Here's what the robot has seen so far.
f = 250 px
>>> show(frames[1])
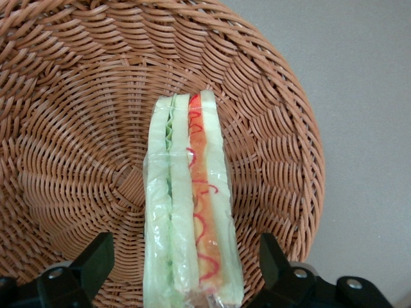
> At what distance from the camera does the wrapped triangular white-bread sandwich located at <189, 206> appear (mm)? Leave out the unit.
138
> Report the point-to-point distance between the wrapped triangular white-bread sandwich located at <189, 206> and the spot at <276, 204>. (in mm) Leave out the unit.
101
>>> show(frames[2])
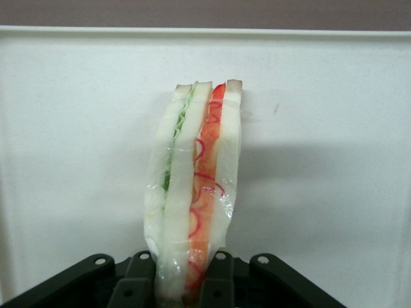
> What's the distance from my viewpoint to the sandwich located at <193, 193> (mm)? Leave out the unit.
120
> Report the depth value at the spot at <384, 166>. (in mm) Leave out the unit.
212
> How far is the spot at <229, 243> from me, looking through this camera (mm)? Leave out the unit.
219
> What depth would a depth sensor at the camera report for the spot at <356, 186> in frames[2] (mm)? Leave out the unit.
214
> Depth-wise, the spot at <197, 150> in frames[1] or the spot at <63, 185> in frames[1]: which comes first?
spot at <197, 150> in frames[1]
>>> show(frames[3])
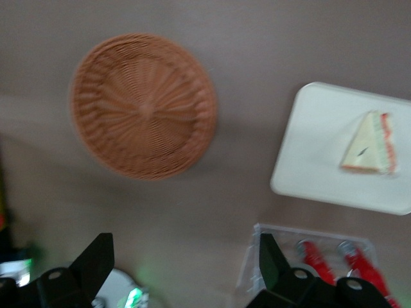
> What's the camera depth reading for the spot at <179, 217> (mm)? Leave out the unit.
646
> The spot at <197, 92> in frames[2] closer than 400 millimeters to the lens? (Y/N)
Y
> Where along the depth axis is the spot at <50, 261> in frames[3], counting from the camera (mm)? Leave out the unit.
700
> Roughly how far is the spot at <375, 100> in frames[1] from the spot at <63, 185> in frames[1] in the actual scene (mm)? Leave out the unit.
288
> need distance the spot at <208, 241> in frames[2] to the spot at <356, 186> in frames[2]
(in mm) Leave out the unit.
166
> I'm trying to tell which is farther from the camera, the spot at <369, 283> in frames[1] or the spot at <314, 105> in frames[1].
spot at <314, 105> in frames[1]
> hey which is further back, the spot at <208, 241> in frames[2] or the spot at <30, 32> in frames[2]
spot at <30, 32> in frames[2]
